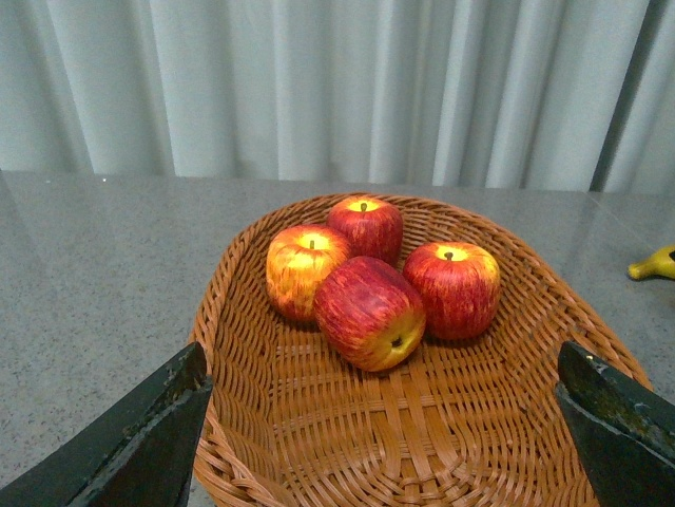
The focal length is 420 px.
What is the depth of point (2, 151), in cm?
64.6
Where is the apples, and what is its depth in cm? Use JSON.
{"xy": [369, 313], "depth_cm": 25.3}
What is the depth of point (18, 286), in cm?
39.2
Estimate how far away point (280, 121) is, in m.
0.609
